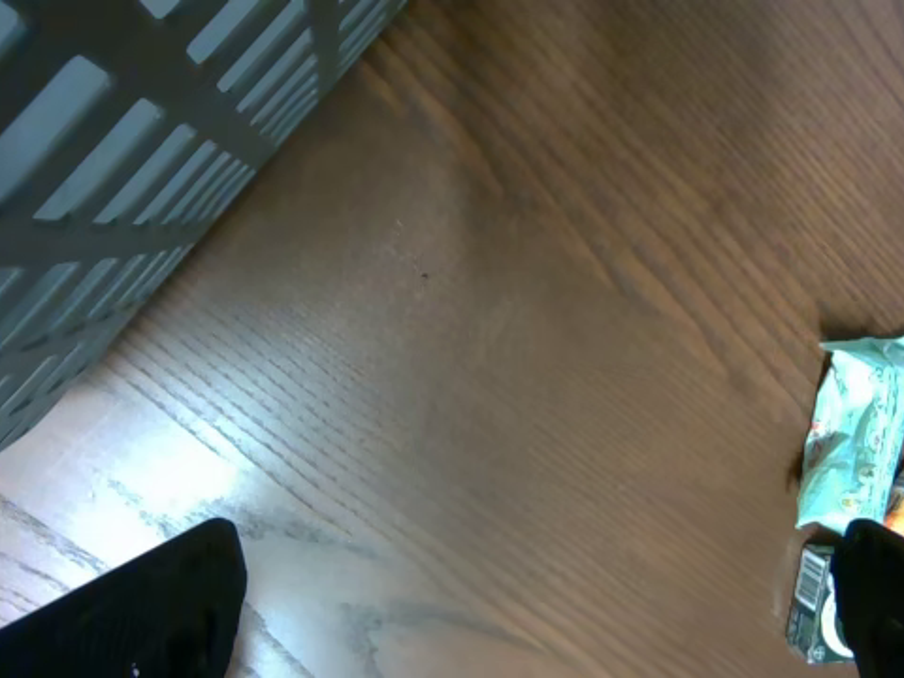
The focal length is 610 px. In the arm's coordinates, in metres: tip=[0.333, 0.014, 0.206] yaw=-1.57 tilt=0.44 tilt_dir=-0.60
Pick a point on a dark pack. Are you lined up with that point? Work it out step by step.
Dark pack: pixel (818, 599)
Where the gripper would land: (416, 366)
Gap right in the picture ≈ 0.231 m
Gap up in the picture ≈ -0.142 m
Picture right, in the arm's axes = (cos(yaw), sin(yaw)) = (cos(-1.57), sin(-1.57)) = (0.001, -1.000)
Picture up, in the arm's axes = (-sin(yaw), cos(yaw)) = (1.000, 0.001)
Move = gap right × picture right + gap up × picture up = 0.231 × (0.001, -1.000) + (-0.142) × (1.000, 0.001) = (-0.142, -0.231) m
Goal = tip + move = (0.333, 0.014) + (-0.142, -0.231) = (0.191, -0.217) m
Length of the move = √((-0.142)² + (-0.231)²) = 0.271 m
Lined up (within 0.02 m)? 0.271 ≥ 0.02, so no
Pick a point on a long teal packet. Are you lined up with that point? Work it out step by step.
Long teal packet: pixel (863, 430)
Where the gripper would land: (416, 366)
Gap right in the picture ≈ 0.239 m
Gap up in the picture ≈ -0.036 m
Picture right, in the arm's axes = (cos(yaw), sin(yaw)) = (cos(-1.57), sin(-1.57)) = (0.001, -1.000)
Picture up, in the arm's axes = (-sin(yaw), cos(yaw)) = (1.000, 0.001)
Move = gap right × picture right + gap up × picture up = 0.239 × (0.001, -1.000) + (-0.036) × (1.000, 0.001) = (-0.036, -0.239) m
Goal = tip + move = (0.333, 0.014) + (-0.036, -0.239) = (0.297, -0.225) m
Length of the move = √((-0.036)² + (-0.239)²) = 0.242 m
Lined up (within 0.02 m)? 0.242 ≥ 0.02, so no
